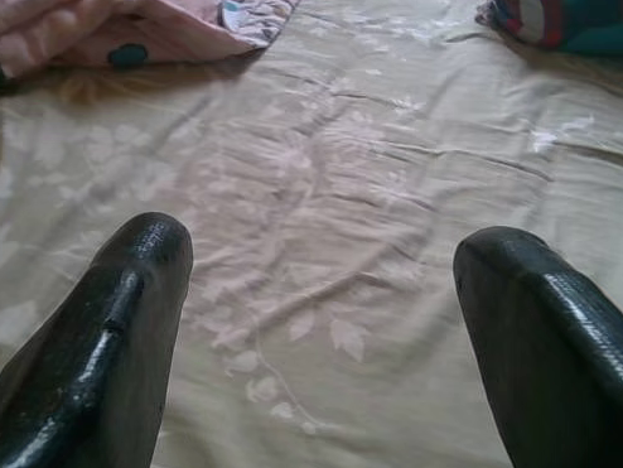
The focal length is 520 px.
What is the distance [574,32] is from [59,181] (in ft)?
2.657

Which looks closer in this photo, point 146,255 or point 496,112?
point 146,255

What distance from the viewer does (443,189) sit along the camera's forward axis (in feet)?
1.986

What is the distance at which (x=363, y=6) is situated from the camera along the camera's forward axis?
910 mm

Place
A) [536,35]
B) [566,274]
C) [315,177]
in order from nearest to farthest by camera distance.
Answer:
[566,274] < [315,177] < [536,35]

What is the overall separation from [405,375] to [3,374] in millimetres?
397

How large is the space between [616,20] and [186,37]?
2.205ft

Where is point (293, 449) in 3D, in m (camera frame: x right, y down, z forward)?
(-0.014, 0.157, 0.374)

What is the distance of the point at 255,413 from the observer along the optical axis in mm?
388

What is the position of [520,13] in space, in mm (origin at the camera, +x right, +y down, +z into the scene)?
(348, -369, 856)

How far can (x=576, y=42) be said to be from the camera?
85.4cm

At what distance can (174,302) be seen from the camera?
9.3 centimetres

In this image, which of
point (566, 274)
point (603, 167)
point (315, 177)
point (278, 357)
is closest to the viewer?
point (566, 274)

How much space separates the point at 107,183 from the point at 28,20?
0.242 m

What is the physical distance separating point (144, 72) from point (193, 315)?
0.386 m

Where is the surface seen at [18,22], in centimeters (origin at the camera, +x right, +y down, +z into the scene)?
(-34.5, -24.9, 57.4)

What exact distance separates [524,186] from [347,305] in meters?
0.306

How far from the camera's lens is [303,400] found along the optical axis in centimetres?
40.2

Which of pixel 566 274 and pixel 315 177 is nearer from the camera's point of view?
pixel 566 274

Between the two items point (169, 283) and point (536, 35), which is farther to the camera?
point (536, 35)

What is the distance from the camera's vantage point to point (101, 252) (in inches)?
3.34

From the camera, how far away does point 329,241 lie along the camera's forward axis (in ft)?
1.705

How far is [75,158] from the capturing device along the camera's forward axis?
53.6cm
